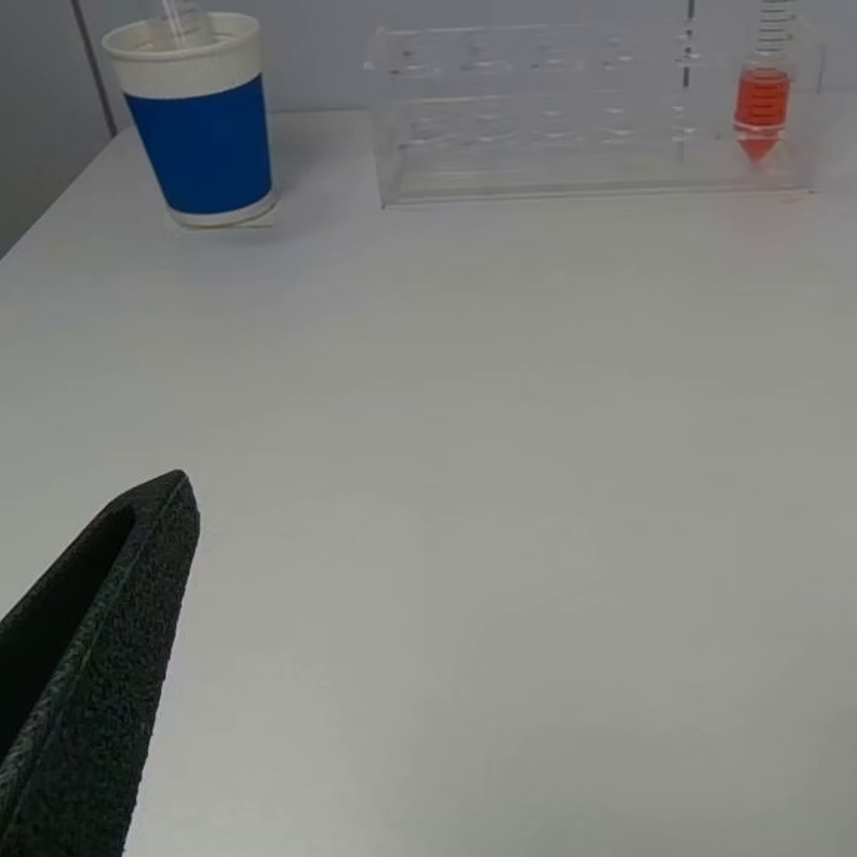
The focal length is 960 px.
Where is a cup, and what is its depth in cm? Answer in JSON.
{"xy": [185, 56], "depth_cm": 46.0}
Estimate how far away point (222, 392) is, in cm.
40.0
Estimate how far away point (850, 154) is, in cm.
56.6
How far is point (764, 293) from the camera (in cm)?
44.1
